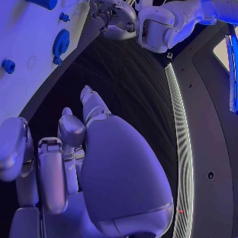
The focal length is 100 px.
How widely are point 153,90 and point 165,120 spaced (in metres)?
0.423

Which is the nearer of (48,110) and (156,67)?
(48,110)

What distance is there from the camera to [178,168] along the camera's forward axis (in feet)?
4.770

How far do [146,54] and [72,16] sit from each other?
2202 mm

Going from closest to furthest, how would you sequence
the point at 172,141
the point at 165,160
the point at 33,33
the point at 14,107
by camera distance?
the point at 33,33, the point at 14,107, the point at 165,160, the point at 172,141

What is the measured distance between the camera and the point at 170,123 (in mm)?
1750

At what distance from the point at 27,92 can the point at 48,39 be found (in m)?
0.104

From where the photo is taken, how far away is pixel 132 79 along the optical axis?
116.3cm

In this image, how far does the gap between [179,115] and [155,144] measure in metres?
1.231

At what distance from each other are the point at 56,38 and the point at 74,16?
0.077m

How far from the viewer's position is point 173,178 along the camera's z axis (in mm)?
1312

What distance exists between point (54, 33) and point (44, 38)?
1.38 inches

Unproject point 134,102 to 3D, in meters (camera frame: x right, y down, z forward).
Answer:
(0.159, -0.132, 1.043)

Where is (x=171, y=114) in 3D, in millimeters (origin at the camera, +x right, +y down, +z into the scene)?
(1042, -79, 1953)

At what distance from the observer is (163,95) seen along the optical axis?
1.947 m

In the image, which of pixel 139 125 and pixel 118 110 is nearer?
pixel 118 110

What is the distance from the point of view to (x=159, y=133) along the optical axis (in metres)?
1.301

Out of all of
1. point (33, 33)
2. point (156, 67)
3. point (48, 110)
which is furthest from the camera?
point (156, 67)

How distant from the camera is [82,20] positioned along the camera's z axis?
0.264m

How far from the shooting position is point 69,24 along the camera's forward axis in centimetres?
20.7

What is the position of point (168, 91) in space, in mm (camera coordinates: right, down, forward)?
(1178, -530, 2330)

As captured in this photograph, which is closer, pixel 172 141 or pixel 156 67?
pixel 172 141

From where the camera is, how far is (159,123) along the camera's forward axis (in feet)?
4.502
